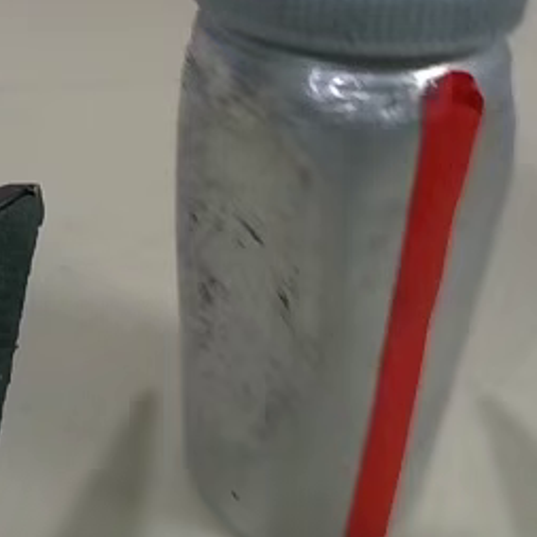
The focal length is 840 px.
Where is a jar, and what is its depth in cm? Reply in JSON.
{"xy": [347, 111], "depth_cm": 10.2}
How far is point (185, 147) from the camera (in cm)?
12.0
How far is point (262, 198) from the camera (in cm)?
11.2
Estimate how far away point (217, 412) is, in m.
0.143
